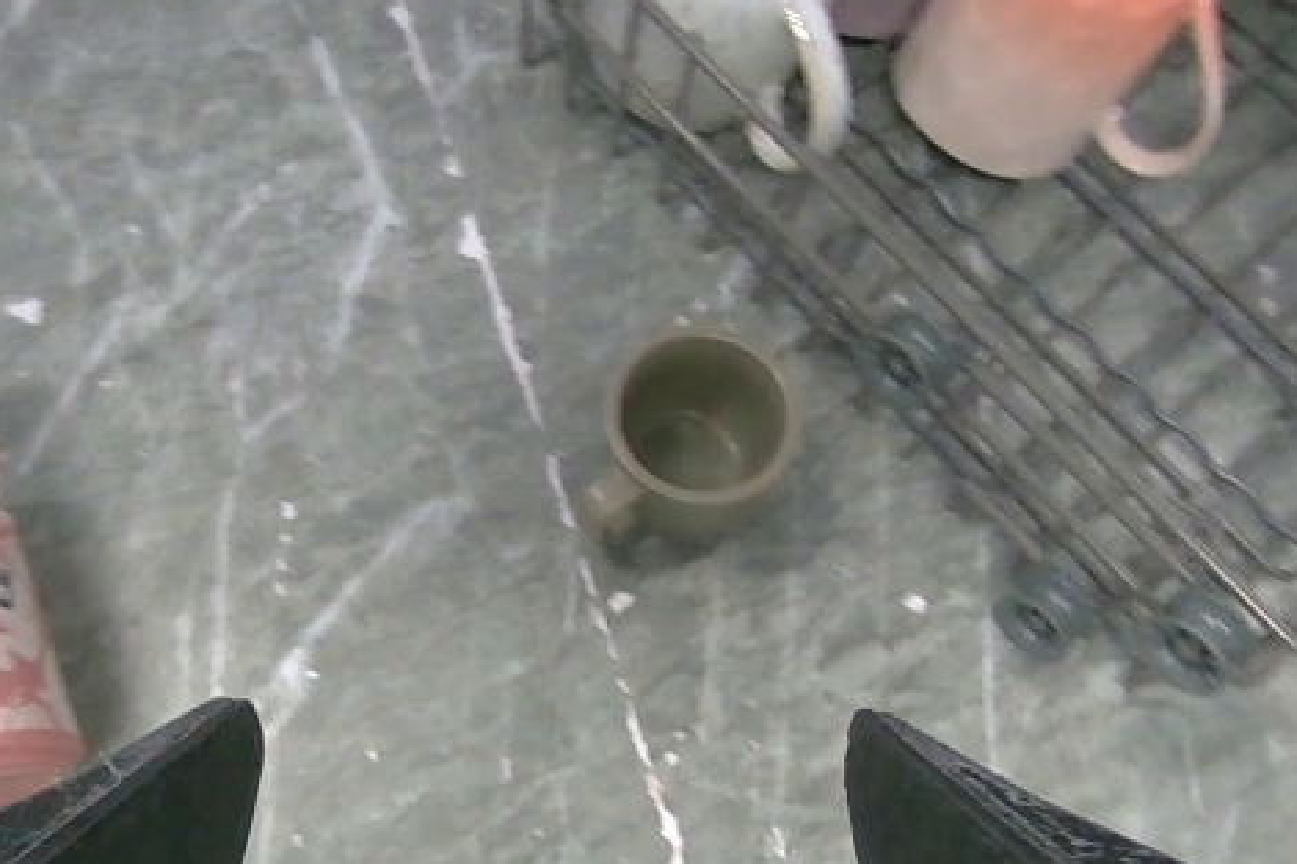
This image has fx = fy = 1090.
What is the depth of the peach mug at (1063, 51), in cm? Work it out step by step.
Actual size ≈ 11.6 cm
Edge pixels: (901, 51), (1221, 51)
Size in pixels = 1221 − 901 = 320 px
Distance = focal length × actual size ÷ size in pixels = 1090 × 11.6 ÷ 320 = 39.5 cm
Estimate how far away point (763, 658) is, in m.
0.399
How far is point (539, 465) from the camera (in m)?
0.416
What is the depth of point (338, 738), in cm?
38.2
